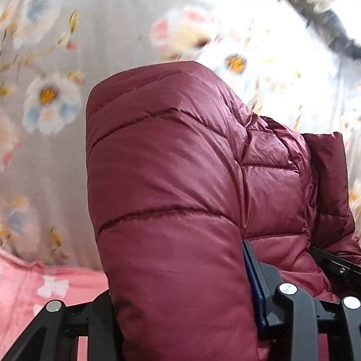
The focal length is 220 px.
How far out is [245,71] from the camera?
1.932 ft

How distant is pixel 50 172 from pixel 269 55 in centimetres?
73.9

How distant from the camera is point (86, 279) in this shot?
0.60 meters

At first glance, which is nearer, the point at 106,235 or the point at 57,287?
the point at 106,235

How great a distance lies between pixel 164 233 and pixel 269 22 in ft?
2.65

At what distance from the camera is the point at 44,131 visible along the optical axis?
1.556 ft

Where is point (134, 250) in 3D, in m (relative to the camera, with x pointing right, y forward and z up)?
(-0.016, 0.072, -0.024)

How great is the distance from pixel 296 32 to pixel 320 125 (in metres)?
0.39

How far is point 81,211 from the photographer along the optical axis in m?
0.56

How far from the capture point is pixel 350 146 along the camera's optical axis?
805mm

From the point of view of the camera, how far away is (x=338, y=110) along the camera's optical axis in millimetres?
784

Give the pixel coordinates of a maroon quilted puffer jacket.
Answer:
[180,187]

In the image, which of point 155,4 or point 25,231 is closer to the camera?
point 155,4

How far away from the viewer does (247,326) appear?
0.06m

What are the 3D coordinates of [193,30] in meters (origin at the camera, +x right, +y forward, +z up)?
(0.025, 0.504, 0.411)

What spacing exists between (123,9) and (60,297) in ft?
2.60

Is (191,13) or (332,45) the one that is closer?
(191,13)

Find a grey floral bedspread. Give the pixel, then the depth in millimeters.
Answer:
[39, 64], 420 millimeters

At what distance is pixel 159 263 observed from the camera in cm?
6.9
